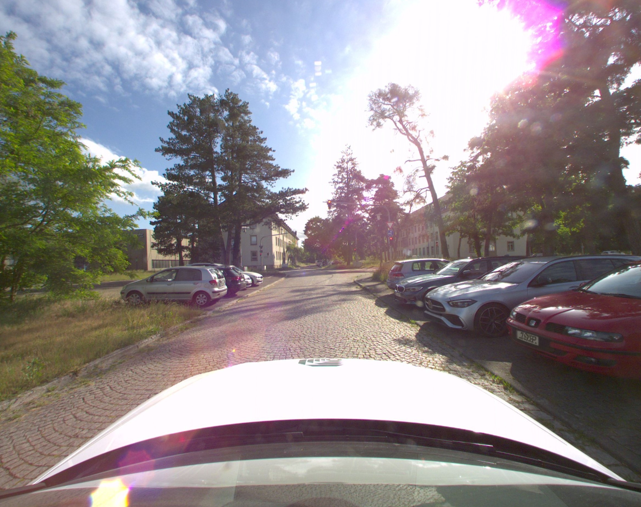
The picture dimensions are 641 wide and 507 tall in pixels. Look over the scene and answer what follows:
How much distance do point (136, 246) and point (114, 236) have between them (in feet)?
2.53

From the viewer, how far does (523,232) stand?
1106cm

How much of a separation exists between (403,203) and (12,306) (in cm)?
2779

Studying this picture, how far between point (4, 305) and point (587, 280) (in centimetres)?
1430

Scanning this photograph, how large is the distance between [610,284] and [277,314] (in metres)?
6.91

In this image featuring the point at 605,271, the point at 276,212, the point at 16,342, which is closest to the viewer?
the point at 605,271

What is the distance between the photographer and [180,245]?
56334 millimetres

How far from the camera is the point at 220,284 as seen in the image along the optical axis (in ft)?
34.2

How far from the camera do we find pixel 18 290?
9116 millimetres

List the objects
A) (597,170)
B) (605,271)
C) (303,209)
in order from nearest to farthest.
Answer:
(605,271) → (597,170) → (303,209)

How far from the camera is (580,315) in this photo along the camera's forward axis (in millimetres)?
3312

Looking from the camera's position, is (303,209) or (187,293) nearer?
(187,293)

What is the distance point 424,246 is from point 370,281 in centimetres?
6362

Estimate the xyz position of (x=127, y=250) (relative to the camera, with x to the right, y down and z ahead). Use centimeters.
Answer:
(-752, -10, 1016)

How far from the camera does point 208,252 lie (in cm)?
5886

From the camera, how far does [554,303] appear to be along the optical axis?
380 centimetres

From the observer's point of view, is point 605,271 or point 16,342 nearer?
point 605,271

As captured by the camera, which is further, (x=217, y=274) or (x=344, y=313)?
(x=217, y=274)

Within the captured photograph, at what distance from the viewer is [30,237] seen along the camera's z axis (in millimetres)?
7807

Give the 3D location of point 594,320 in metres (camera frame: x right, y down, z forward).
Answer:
(3.19, 0.78, 3.13)

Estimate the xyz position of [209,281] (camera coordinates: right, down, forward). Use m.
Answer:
(-4.18, 1.02, 9.89)

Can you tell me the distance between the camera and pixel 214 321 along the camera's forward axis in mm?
7412

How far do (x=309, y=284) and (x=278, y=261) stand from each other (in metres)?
48.3
